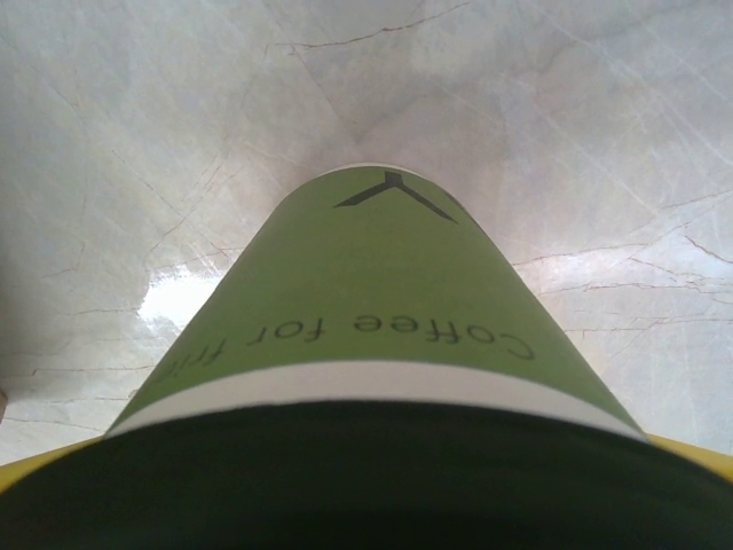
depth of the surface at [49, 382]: 0.171 m
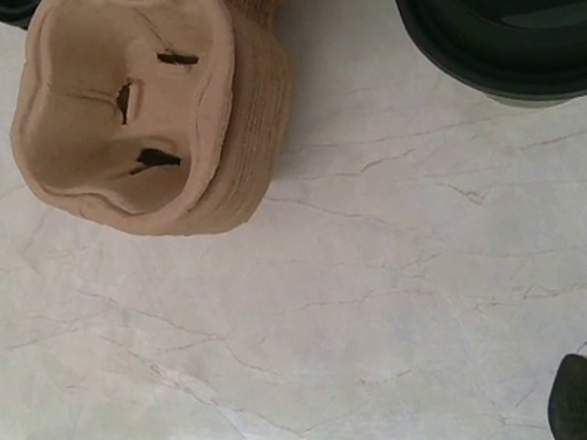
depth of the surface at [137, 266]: 0.343 m
